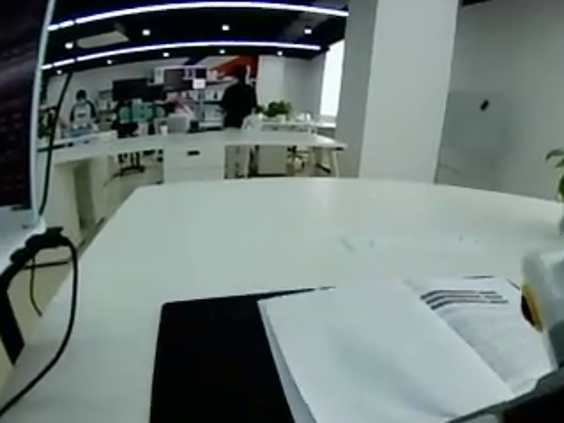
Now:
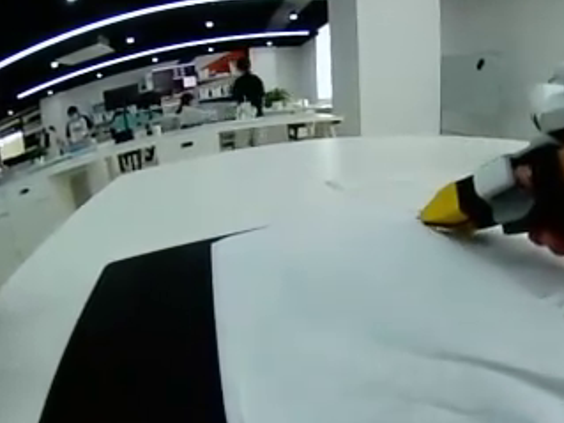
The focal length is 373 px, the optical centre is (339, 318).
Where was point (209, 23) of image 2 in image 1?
[225, 27]
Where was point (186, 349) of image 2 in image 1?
[263, 401]
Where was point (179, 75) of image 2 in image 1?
[190, 75]
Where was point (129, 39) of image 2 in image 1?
[145, 31]
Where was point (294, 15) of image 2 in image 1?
[309, 29]
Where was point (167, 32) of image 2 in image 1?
[182, 29]
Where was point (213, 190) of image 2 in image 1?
[242, 232]
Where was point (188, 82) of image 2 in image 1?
[197, 84]
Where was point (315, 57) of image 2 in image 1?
[323, 73]
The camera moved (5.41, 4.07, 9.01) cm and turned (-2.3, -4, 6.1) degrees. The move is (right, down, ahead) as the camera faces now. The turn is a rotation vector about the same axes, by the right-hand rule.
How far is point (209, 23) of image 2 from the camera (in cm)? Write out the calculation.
Same point in image 1: (225, 27)
Lens distortion: too large to triangulate
Estimated depth ≈ 468.5 cm
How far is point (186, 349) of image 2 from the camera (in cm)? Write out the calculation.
Same point in image 1: (263, 401)
Lens distortion: too large to triangulate
Estimated depth ≈ 19.9 cm
